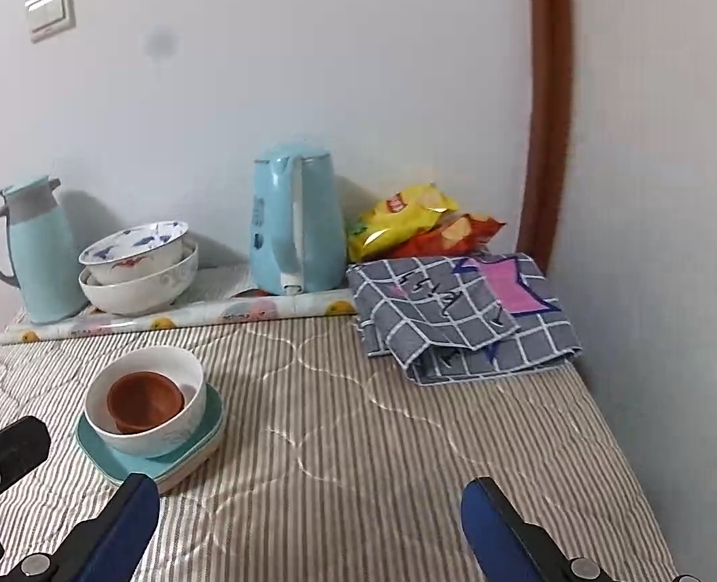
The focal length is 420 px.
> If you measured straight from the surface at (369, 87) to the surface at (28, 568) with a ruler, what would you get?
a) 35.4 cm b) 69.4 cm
b
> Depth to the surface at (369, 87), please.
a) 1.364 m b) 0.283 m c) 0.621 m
c
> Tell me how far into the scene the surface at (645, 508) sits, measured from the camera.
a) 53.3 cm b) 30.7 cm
b
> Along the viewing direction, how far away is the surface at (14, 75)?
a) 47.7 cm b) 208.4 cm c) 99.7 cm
a
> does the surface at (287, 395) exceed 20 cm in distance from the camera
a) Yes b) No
a
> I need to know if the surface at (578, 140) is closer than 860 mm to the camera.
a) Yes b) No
a
